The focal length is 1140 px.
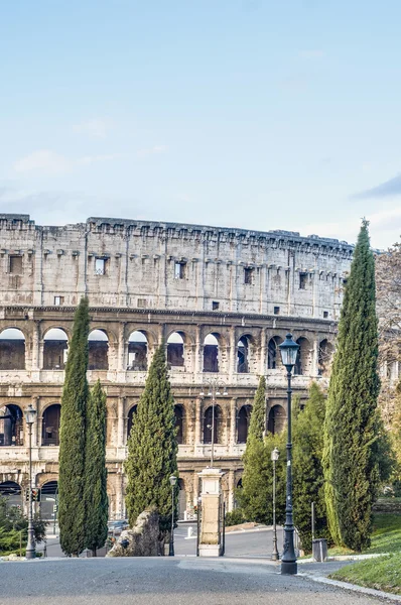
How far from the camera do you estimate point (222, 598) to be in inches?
618

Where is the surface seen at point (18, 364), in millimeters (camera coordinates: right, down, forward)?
(-9615, 3276, 60344)

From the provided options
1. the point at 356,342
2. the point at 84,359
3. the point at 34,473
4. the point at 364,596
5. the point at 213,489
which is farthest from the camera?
the point at 34,473

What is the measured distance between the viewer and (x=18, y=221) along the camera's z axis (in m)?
59.0

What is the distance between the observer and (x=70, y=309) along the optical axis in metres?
58.9

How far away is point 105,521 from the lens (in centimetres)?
4225

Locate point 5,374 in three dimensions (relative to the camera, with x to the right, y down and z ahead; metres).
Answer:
(-10.03, 3.70, 58.69)

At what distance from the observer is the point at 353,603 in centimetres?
1534

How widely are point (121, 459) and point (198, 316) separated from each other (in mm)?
8606

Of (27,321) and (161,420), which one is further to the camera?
(27,321)

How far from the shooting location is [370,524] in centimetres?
2953

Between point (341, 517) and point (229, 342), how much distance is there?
32653mm

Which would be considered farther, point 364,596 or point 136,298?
point 136,298

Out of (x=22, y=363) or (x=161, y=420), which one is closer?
(x=161, y=420)

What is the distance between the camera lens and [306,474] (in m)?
44.8

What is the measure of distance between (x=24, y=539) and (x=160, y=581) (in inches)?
955

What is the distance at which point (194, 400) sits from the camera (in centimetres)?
6100

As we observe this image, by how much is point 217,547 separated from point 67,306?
78.8 feet

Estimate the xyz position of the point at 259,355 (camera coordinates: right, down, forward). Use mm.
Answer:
(3250, 2917, 62938)

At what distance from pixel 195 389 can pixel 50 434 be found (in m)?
8.05

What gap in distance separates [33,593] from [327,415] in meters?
15.7

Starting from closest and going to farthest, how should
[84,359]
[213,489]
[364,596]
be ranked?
[364,596] < [213,489] < [84,359]

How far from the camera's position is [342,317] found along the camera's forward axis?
99.5 ft
